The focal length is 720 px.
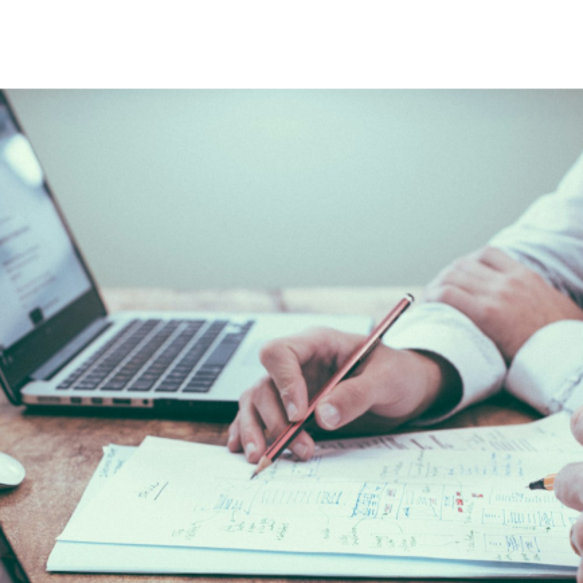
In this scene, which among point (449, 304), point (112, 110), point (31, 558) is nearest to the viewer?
point (31, 558)

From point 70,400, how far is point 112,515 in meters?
0.22

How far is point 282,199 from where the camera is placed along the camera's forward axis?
86.1 inches

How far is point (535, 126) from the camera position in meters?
2.13

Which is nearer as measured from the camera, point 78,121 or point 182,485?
point 182,485

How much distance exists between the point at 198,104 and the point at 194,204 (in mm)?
289

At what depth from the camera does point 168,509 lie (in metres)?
0.45

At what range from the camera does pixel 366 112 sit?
2.15 meters

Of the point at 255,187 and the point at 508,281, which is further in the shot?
the point at 255,187

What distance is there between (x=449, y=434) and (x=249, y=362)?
0.70 ft

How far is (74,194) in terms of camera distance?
216 cm

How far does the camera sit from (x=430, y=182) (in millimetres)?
2181

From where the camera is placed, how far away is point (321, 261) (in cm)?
221

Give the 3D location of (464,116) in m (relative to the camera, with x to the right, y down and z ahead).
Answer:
(0.50, -0.50, 2.14)

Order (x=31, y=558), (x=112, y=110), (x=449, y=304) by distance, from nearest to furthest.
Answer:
(x=31, y=558), (x=449, y=304), (x=112, y=110)

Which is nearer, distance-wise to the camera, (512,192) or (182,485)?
(182,485)

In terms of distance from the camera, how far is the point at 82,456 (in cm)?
56

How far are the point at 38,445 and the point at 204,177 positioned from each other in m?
1.66

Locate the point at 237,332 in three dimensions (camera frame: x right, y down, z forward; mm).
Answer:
(-62, 46, 815)

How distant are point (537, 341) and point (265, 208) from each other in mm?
1561

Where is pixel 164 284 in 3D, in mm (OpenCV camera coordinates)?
(-387, -22, 2198)

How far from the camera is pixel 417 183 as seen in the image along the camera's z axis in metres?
2.19

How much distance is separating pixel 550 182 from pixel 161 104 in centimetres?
116
